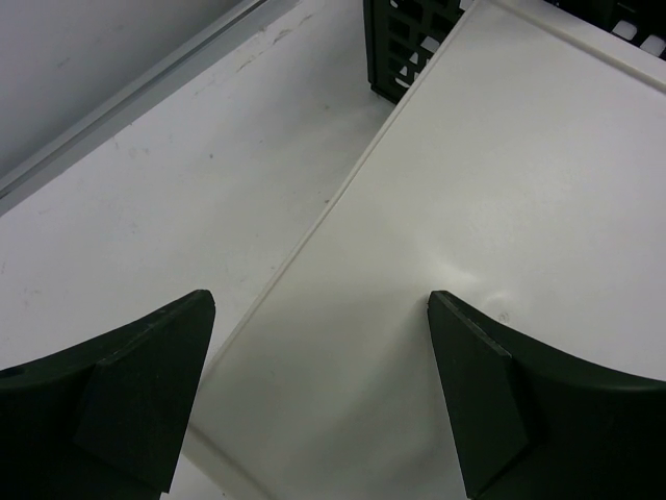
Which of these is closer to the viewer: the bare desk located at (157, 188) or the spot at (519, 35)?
The spot at (519, 35).
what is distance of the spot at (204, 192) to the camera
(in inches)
13.4 inches.
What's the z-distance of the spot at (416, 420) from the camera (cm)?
14.4 centimetres.
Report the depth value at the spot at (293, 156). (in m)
0.333 metres.
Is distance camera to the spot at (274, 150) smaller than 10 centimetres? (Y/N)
N.
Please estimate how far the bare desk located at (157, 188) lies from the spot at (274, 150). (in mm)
106 millimetres.
